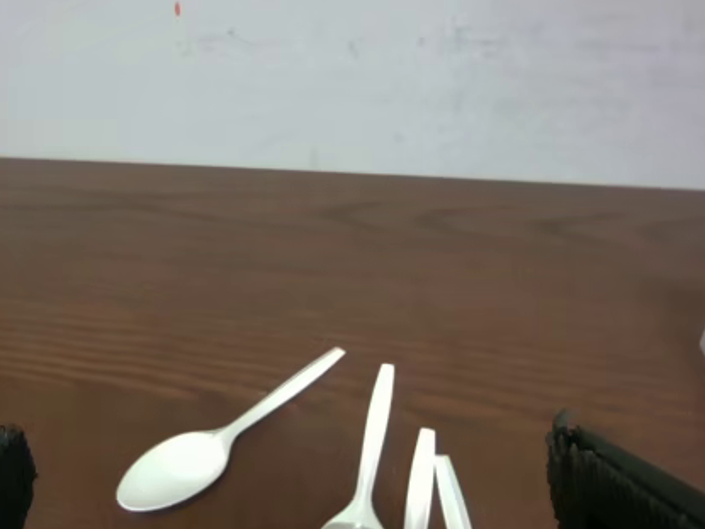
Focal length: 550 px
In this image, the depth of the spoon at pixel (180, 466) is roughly 28 centimeters.
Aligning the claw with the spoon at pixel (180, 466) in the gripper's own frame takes 5 centimeters to the left and 14 centimeters down.
